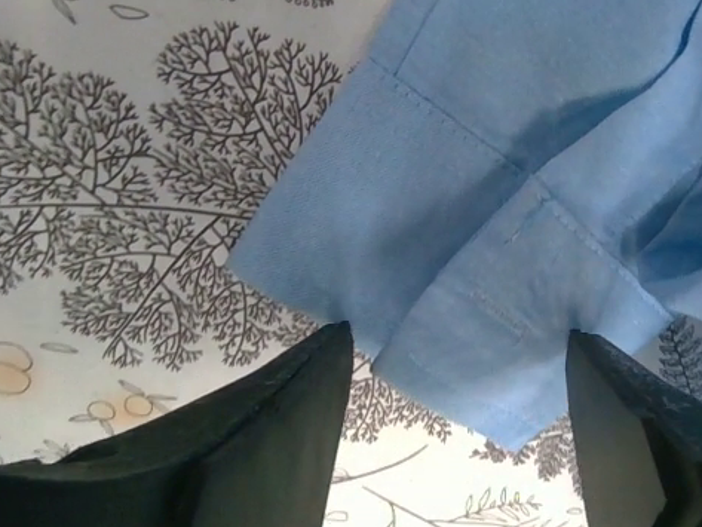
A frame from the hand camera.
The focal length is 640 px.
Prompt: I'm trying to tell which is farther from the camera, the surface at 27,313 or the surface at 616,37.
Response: surface at 27,313

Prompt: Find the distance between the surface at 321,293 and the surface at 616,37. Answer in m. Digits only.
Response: 0.086

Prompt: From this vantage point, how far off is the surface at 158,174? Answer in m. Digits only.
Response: 0.144

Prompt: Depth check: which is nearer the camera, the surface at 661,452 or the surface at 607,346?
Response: surface at 661,452

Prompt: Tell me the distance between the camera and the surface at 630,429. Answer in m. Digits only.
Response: 0.089

